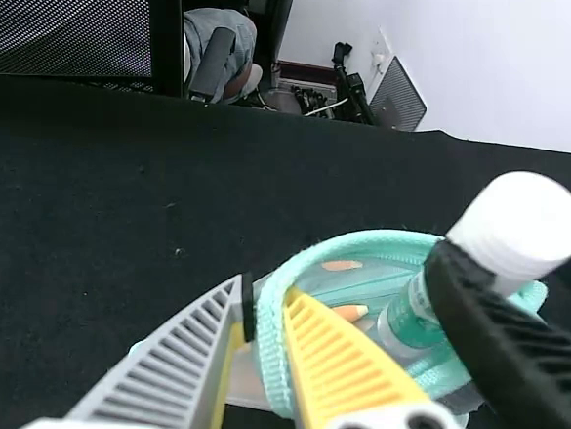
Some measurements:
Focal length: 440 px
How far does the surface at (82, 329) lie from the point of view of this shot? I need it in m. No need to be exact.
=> roughly 0.24 m
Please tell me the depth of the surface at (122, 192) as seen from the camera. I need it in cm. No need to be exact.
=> roughly 28 cm
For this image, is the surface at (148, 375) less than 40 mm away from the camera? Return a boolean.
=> false
